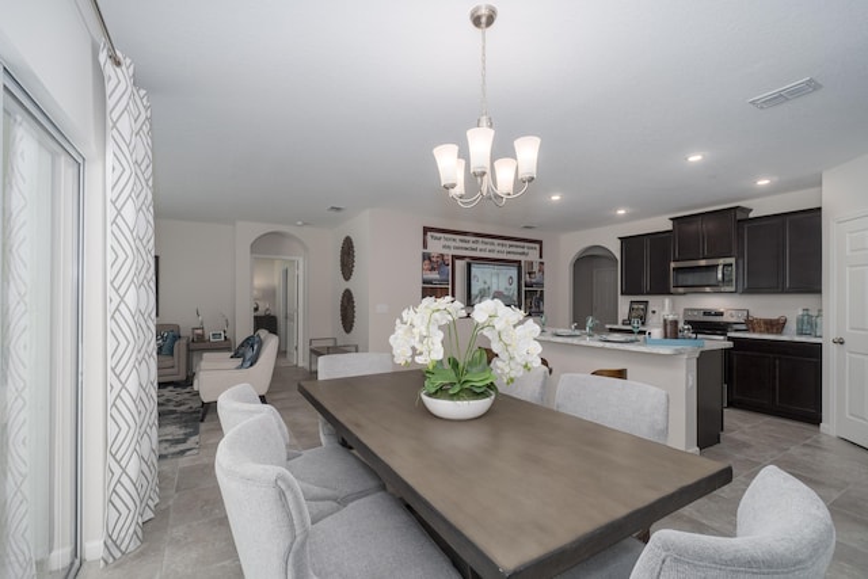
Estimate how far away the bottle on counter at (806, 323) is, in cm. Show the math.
Opposite edges: (804, 308), (805, 336)
True size ≈ 30.6 cm
Size in pixels = √((805 - 804)² + (336 - 308)²) = 28 px
Focal length ≈ 400 px
Depth = focal length × true size / size in pixels = 400 × 30.6 / 28 = 437.1 cm
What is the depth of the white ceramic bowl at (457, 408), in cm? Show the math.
Opposite edges: (420, 398), (494, 400)
True size ≈ 28.6 cm
Size in pixels = √((494 - 420)² + (400 - 398)²) = 74 px
Depth = focal length × true size / size in pixels = 400 × 28.6 / 74 = 154.6 cm
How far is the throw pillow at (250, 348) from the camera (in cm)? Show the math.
Opposite edges: (253, 334), (250, 367)
True size ≈ 36.0 cm
Size in pixels = √((253 - 250)² + (367 - 334)²) = 33 px
Depth = focal length × true size / size in pixels = 400 × 36.0 / 33 = 436.4 cm
